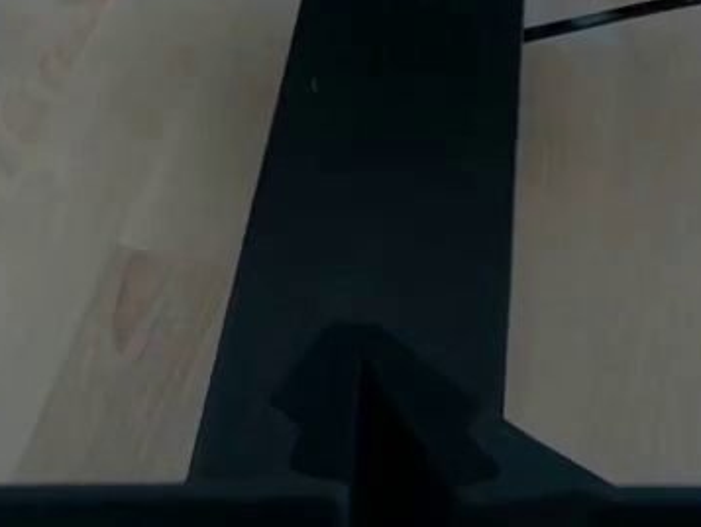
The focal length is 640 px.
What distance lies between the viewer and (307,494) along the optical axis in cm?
3.6

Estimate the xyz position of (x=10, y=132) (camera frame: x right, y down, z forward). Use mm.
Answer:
(-101, -39, 181)

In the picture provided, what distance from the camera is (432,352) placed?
0.114m

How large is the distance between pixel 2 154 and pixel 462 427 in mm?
165

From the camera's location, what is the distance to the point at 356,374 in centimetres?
8.6

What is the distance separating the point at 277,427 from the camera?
0.230ft

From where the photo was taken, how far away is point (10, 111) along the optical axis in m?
0.183

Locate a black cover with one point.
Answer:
(397, 146)

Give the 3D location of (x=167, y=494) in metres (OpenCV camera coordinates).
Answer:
(-0.010, 0.013, 0.036)

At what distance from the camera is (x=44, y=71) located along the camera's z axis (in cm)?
18.7

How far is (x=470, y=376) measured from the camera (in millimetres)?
112

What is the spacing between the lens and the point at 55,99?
0.184 m
